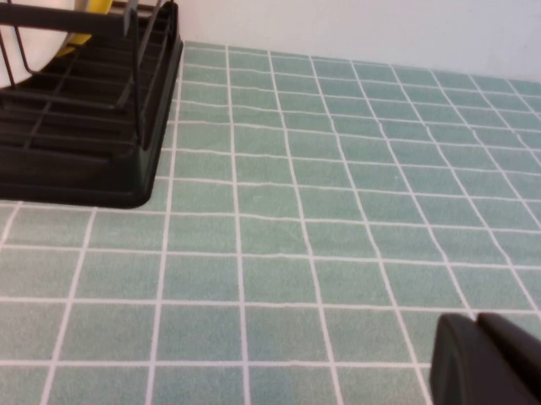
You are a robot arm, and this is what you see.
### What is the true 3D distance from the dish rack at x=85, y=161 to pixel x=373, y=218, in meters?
Around 0.196 meters.

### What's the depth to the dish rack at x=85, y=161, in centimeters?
Around 32.0 centimeters.

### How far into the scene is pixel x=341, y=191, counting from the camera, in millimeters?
Around 379 millimeters.

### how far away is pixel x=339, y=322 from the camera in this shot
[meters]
Around 0.290 meters.

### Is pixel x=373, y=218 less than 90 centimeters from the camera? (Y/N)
Y.

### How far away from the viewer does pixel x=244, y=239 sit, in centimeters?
Around 32.8 centimeters.

